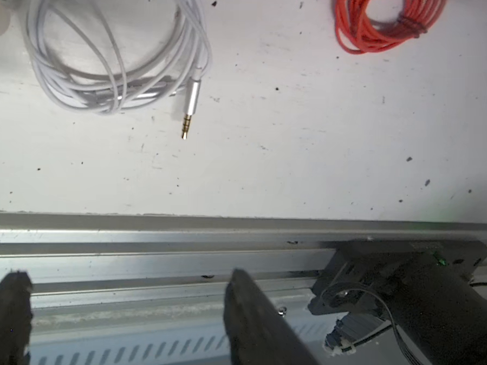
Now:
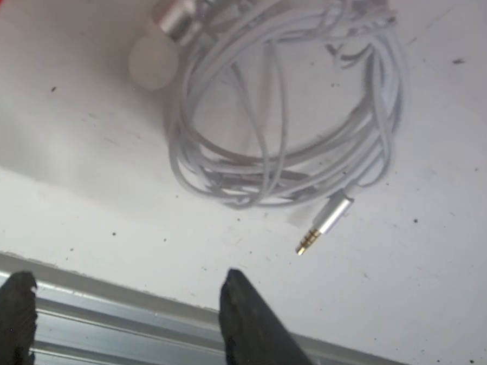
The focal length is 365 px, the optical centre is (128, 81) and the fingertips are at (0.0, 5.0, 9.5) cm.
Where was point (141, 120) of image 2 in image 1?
[17, 69]
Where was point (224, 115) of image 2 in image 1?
[80, 47]
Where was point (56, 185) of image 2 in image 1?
out of view
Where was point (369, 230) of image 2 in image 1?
[243, 107]
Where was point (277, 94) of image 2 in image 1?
[106, 19]
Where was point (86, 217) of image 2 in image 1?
[10, 161]
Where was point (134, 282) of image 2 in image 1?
[75, 207]
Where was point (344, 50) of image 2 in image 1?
out of view
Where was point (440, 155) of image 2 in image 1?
[263, 29]
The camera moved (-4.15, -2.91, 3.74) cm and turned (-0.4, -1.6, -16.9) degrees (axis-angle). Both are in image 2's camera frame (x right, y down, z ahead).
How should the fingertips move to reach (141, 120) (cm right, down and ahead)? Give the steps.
Match in image 1: (17, 69)
Lens distortion: small
Without the rotation = (17, 69) rotated by (0.4, 1.6, 16.9) degrees = (36, 37)
Disparity in x = 36 − 141 = -105 px
Pixels from centre = 36 − 128 = -92 px
Depth = (focal length × move right − pixels from centre × move ahead) ÷ disparity = (365 × (-4.15) − (-92) × 3.74) ÷ (-105) = (-1514.75 − (-344.08)) ÷ (-105) = -1170.67 ÷ (-105) = 11.1 cm
Right of the camera = (x − centre x) × depth ÷ focal length = (141 − 128) × 11.1 ÷ 365 = 0.4 cm
Down from the camera = (y − centre y) × depth ÷ focal length = (120 − 81) × 11.1 ÷ 365 = 1.2 cm
From the fingertips = (right, down, depth) − fingertips = (0.4, 1.2, 11.1) − (0.0, 5.0, 9.5) = (0.4, -3.8, 1.6) cm
Between the fingers? no
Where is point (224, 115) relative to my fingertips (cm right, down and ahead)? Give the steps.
Match in image 1: (80, 47)
Lens distortion: small
Without the rotation = (80, 47) rotated by (0.4, 1.6, 16.9) degrees = (102, 34)
Disparity in x = 102 − 224 = -122 px
Pixels from centre = 102 − 128 = -26 px
Depth = (focal length × move right − pixels from centre × move ahead) ÷ disparity = (365 × (-4.15) − (-26) × 3.74) ÷ (-122) = (-1514.75 − (-97.24)) ÷ (-122) = -1417.51 ÷ (-122) = 11.6 cm
Right of the camera = (x − centre x) × depth ÷ focal length = (224 − 128) × 11.6 ÷ 365 = 3.1 cm
Down from the camera = (y − centre y) × depth ÷ focal length = (115 − 81) × 11.6 ÷ 365 = 1.1 cm
From the fingertips = (right, down, depth) − fingertips = (3.1, 1.1, 11.6) − (0.0, 5.0, 9.5) = (3.1, -3.9, 2.1) cm
Between the fingers? no
